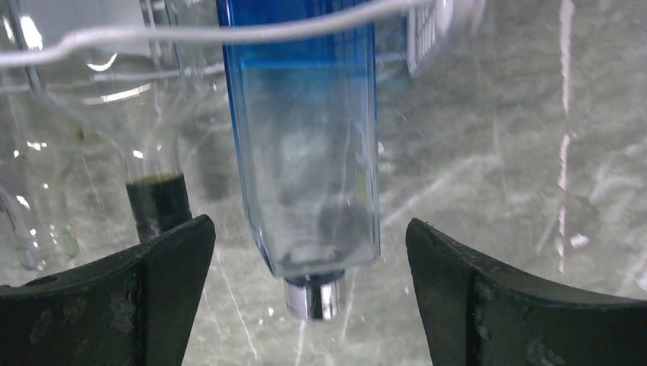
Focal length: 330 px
Q1. Is point 109,180 further back in the scene than point 478,207?
[A] Yes [B] No
A1. [A]

Q2. Is point 403,346 further back in the scene than point 182,210?
[A] Yes [B] No
A2. [A]

Q3. Is point 510,26 further back in the scene than point 439,207?
[A] No [B] Yes
A3. [A]

Q4. Estimate depth: point 461,129.
[A] 40 millimeters [B] 86 millimeters [C] 189 millimeters
A4. [C]

Q5. Give an estimate of the distance between point 478,207 and point 439,207.
A5. 23 millimeters

Q6. dist point 109,180 to point 403,346?
[A] 245 millimeters [B] 158 millimeters
A6. [A]

